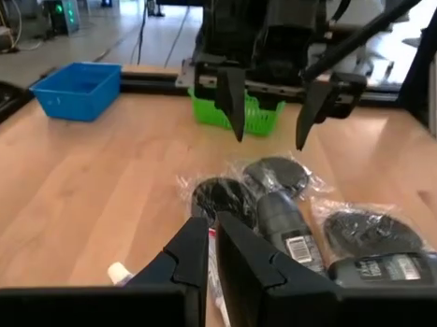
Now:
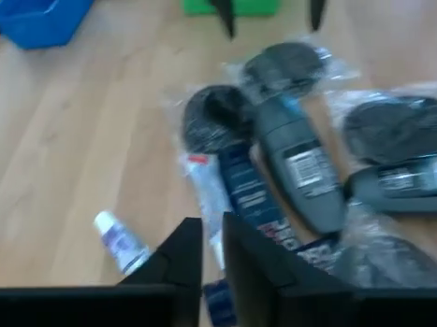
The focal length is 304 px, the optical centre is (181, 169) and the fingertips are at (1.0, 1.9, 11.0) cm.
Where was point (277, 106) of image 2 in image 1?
[276, 198]
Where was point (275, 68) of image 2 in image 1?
[270, 173]
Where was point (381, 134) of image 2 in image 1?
[353, 235]
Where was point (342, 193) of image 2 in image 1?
[328, 275]
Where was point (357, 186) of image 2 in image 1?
[340, 271]
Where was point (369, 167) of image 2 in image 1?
[347, 258]
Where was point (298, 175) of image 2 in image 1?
[294, 254]
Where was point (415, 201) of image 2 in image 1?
[385, 286]
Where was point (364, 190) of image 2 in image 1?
[345, 274]
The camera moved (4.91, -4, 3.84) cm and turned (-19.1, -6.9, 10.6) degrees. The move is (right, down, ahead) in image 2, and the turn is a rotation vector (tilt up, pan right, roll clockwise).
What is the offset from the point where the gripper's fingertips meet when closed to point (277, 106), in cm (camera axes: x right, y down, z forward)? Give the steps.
In image 1: (276, 198)
Lens distortion: small
Corrected for the turn = (276, 198) rotated by (19.1, 6.9, -10.6) degrees = (317, 71)
Parallax in x = 317 - 277 = 40 px
Pixels from centre = 317 - 181 = 136 px
Depth = (focal length * move right - pixels from centre * move ahead) / parallax = (304 * 4.91 - 136 * 3.84) / 40 = (1492.64 - 522.24) / 40 = 970.4 / 40 = 24.3 cm
Right of the camera = (x - centre x) * depth / focal length = (277 - 181) * 24.3 / 304 = 7.7 cm
Down from the camera = (y - centre y) * depth / focal length = (106 - 169) * 24.3 / 304 = -5.0 cm
From the fingertips = (right, down, depth) - fingertips = (7.7, -5.0, 24.3) - (1.0, 1.9, 11.0) = (6.7, -6.9, 13.3) cm
Would the fingertips close on that exact spot? no
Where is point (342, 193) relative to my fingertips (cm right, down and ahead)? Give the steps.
In image 1: (328, 275)
Lens distortion: small
Corrected for the turn = (328, 275) rotated by (19.1, 6.9, -10.6) degrees = (377, 141)
Parallax in y = 141 - 193 = -52 px
Pixels from centre = 141 - 169 = -28 px
Depth = (focal length * move down - pixels from centre * move ahead) / parallax = (304 * (-4) - (-28) * 3.84) / (-52) = (-1216 - (-107.52)) / (-52) = -1108.48 / (-52) = 21.3 cm
Right of the camera = (x - centre x) * depth / focal length = (342 - 181) * 21.3 / 304 = 11.3 cm
Down from the camera = (y - centre y) * depth / focal length = (193 - 169) * 21.3 / 304 = 1.7 cm
From the fingertips = (right, down, depth) - fingertips = (11.3, 1.7, 21.3) - (1.0, 1.9, 11.0) = (10.3, -0.2, 10.3) cm
Would the fingertips close on that exact spot? no
